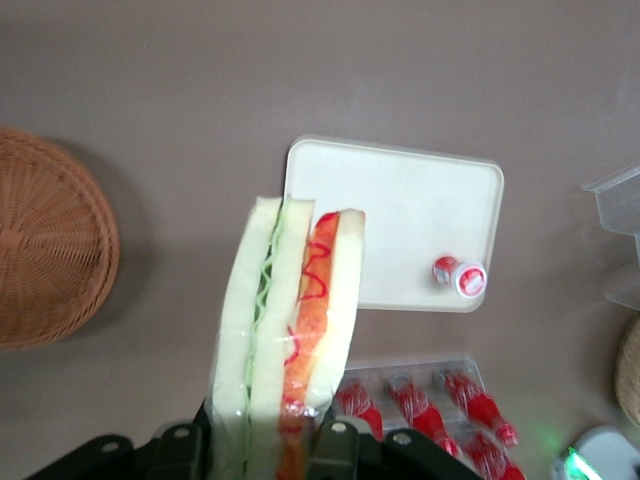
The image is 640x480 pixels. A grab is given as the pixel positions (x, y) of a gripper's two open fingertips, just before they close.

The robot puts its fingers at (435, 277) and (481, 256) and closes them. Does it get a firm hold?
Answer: Yes

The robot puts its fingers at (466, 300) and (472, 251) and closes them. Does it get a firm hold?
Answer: Yes

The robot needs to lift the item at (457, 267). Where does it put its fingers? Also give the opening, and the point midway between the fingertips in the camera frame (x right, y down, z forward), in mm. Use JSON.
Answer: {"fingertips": [[450, 296], [472, 254]], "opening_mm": 78, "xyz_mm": [228, 50, 636]}

